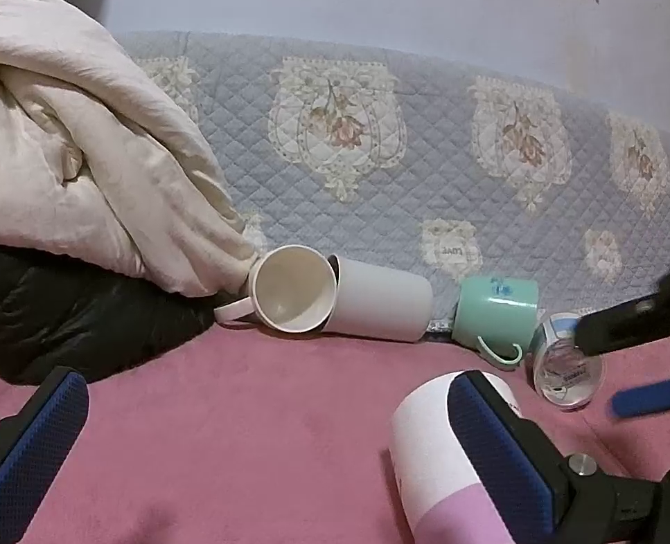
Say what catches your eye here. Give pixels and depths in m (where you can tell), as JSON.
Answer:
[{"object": "green mug", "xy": [496, 315], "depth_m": 0.433}, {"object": "clear cup", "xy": [565, 367]}, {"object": "quilted blue backrest", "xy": [406, 132], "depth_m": 0.573}]

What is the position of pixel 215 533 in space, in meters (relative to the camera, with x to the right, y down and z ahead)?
(-0.051, 0.127, 0.171)

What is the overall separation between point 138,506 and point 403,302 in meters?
0.316

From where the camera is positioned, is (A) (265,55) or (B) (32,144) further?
(A) (265,55)

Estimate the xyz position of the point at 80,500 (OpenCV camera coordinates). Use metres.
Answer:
(-0.121, 0.118, 0.163)

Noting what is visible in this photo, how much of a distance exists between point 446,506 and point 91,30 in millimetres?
456

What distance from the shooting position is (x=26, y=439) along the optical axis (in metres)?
0.068

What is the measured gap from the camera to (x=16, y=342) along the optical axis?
233mm

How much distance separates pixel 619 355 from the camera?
47.1 centimetres

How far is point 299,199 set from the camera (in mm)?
557

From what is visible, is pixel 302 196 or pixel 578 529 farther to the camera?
pixel 302 196

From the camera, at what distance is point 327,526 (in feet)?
0.628

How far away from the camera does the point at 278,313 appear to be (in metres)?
0.404

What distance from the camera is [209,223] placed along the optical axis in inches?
14.31

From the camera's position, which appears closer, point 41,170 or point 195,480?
point 195,480

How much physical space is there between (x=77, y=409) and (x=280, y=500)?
0.145 meters

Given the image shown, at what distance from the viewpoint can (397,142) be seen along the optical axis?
0.572 metres

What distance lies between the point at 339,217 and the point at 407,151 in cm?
13.8
